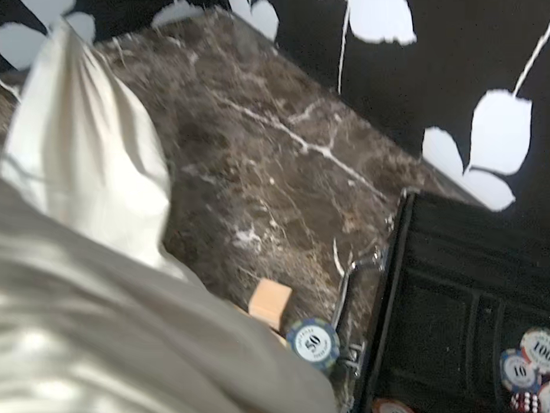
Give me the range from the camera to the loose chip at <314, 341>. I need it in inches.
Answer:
Around 11 in.
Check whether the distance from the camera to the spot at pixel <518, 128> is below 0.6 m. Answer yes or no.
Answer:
Yes.
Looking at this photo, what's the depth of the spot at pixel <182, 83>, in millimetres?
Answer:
590 mm.
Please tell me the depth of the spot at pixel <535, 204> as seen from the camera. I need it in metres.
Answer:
I'd estimate 0.45 m.
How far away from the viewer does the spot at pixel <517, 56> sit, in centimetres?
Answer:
I'd say 41 cm.
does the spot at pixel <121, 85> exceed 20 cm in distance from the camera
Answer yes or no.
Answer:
Yes.
